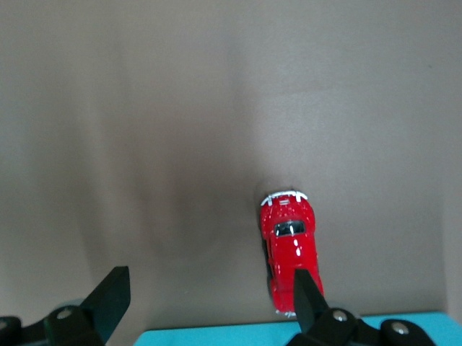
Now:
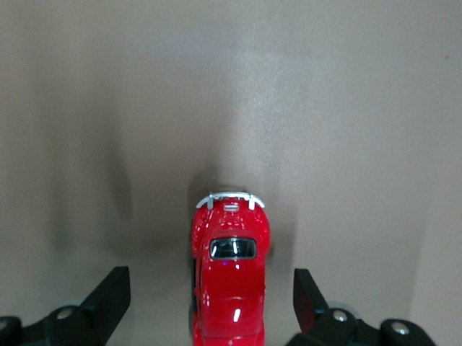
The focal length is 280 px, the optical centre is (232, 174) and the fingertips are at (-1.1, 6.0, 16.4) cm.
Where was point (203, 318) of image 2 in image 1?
[277, 280]
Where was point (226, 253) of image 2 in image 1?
[286, 233]
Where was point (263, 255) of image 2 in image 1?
[311, 232]
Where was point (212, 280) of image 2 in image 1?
[279, 253]
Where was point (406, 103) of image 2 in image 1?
[405, 106]
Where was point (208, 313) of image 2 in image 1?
[280, 276]
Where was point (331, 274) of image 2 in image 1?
[370, 242]
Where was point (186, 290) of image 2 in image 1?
[263, 262]
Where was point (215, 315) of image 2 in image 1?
[285, 277]
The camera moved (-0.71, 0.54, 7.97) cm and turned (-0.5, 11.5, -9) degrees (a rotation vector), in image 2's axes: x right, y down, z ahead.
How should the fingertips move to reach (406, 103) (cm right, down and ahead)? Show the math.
Same point in image 1: (405, 106)
Lens distortion: small
Corrected for the turn = (405, 106) rotated by (0.5, -11.5, 9) degrees = (343, 131)
Disparity in x = 343 − 406 = -63 px
Pixels from centre = 343 − 232 = 111 px
Depth = (focal length × move right − pixels from centre × move ahead) / disparity = (280 × (-0.71) − 111 × 7.97) / (-63) = (-198.8 − 884.67) / (-63) = -1083.47 / (-63) = 17.2 cm
Right of the camera = (x − centre x) × depth / focal length = (406 − 232) × 17.2 / 280 = 10.7 cm
Down from the camera = (y − centre y) × depth / focal length = (103 − 174) × 17.2 / 280 = -4.4 cm
Offset = (right, down, depth) − fingertips = (10.7, -4.4, 17.2) − (-1.1, 6.0, 16.4) = (11.8, -10.4, 0.8) cm
Would the fingertips close on that exact spot? no
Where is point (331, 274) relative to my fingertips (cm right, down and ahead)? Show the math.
Same point in image 1: (370, 242)
Lens distortion: small
Corrected for the turn = (370, 242) rotated by (0.5, -11.5, 9) degrees = (295, 250)
Disparity in x = 295 − 331 = -36 px
Pixels from centre = 295 − 232 = 63 px
Depth = (focal length × move right − pixels from centre × move ahead) / disparity = (280 × (-0.71) − 63 × 7.97) / (-36) = (-198.8 − 502.11) / (-36) = -700.91 / (-36) = 19.5 cm
Right of the camera = (x − centre x) × depth / focal length = (331 − 232) × 19.5 / 280 = 6.9 cm
Down from the camera = (y − centre y) × depth / focal length = (274 − 174) × 19.5 / 280 = 7.0 cm
Offset = (right, down, depth) − fingertips = (6.9, 7.0, 19.5) − (-1.1, 6.0, 16.4) = (8.0, 1.0, 3.1) cm
Would the fingertips close on that exact spot? no
